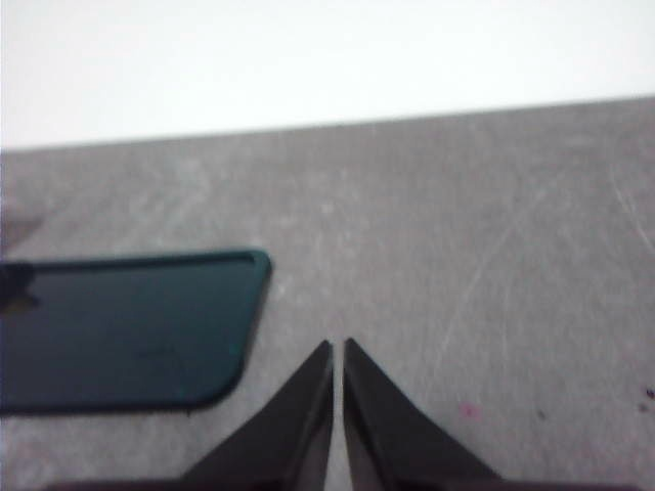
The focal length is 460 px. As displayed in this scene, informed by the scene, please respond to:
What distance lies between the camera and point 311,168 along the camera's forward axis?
1.862ft

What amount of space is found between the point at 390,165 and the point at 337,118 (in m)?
0.181

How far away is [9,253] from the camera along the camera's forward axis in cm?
45.6

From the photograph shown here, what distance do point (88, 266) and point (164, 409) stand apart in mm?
200

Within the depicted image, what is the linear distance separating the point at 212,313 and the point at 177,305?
0.033 metres

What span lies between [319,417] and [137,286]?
330 mm

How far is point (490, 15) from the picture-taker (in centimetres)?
61.4

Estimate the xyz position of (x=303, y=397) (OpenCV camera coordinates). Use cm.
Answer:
(-0.6, 3.0, 9.0)

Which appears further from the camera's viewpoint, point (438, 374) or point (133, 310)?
point (133, 310)

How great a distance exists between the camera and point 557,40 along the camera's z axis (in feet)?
2.054

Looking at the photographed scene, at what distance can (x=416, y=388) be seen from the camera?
0.878ft

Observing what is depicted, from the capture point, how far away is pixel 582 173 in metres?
0.487

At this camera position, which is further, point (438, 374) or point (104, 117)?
point (104, 117)

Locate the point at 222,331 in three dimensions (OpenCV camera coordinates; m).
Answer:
(-0.079, 0.061, 0.321)

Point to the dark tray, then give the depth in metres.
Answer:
[124, 331], 0.332 metres

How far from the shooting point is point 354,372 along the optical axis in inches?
3.95

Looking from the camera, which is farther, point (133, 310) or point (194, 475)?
point (133, 310)

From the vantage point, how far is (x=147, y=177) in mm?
594
